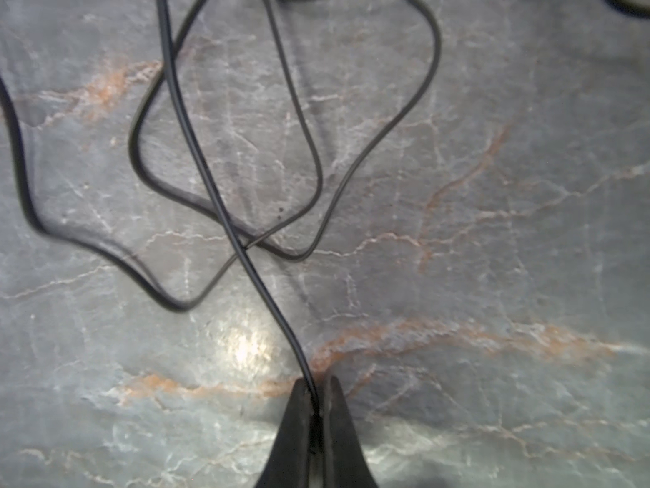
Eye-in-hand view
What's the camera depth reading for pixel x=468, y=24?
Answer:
approximately 78 mm
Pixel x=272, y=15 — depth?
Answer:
approximately 82 mm
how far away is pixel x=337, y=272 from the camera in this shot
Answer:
approximately 92 mm
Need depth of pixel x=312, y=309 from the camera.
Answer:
approximately 95 mm
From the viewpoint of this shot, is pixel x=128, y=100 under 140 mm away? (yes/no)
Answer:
yes
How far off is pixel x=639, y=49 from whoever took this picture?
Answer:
approximately 76 mm
